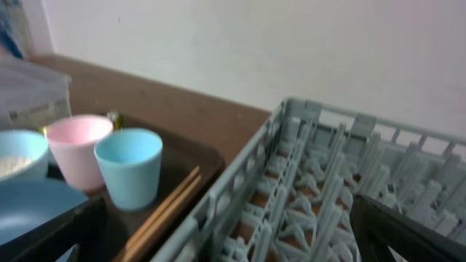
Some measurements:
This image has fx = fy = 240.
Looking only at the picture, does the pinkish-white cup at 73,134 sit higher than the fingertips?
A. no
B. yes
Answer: B
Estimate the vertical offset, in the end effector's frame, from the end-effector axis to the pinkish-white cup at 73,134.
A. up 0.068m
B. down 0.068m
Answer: B
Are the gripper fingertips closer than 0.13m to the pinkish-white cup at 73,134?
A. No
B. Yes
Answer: A
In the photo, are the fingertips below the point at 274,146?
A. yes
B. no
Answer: A
